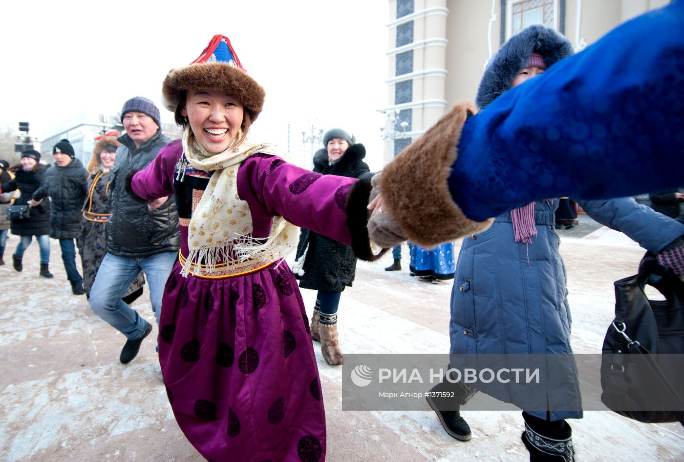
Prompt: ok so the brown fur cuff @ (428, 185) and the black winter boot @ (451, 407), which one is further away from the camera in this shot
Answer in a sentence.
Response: That's the black winter boot.

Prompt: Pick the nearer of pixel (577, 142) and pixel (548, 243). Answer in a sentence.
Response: That would be pixel (577, 142).

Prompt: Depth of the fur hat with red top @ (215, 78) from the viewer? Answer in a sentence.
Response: I'd say 1.3 metres.

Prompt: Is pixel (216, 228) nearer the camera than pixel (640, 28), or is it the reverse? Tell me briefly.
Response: Pixel (640, 28), I think.

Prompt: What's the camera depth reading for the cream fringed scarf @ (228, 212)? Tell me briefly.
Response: Close to 1.2 metres.

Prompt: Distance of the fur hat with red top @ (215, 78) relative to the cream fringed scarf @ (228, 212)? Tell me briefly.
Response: Somewhere around 0.4 metres.

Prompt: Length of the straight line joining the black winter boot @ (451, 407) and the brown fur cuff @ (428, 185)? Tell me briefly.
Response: Straight line: 1.2 metres.

